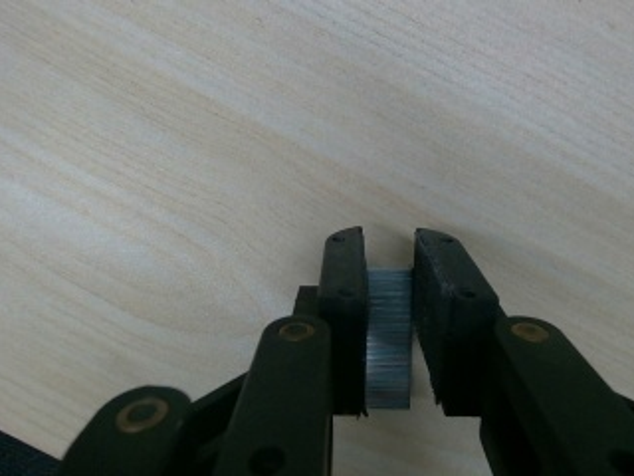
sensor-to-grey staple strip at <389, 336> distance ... 9.4 cm
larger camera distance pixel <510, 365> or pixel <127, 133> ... pixel <127, 133>
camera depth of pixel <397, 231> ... 11.3 cm
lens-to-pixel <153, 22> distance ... 11.6 cm
